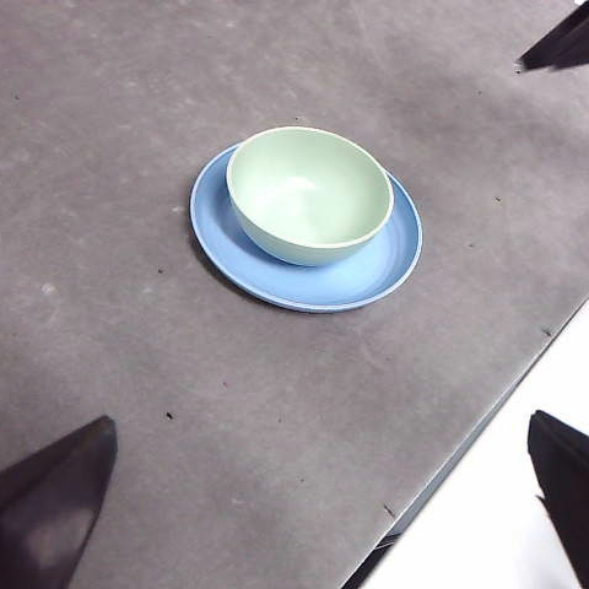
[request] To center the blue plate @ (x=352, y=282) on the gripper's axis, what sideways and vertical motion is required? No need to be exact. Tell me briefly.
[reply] You'd move 1 inch right and 3 inches down.
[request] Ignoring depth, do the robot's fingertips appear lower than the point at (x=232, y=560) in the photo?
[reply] No.
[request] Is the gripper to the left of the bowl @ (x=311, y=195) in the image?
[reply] No
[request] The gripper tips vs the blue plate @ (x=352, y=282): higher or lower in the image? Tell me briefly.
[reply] The gripper tips are lower in the image.
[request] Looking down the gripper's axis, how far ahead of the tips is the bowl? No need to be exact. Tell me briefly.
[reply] Roughly 16 inches.
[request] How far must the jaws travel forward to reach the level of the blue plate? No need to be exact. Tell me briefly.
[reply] It's 13 inches.
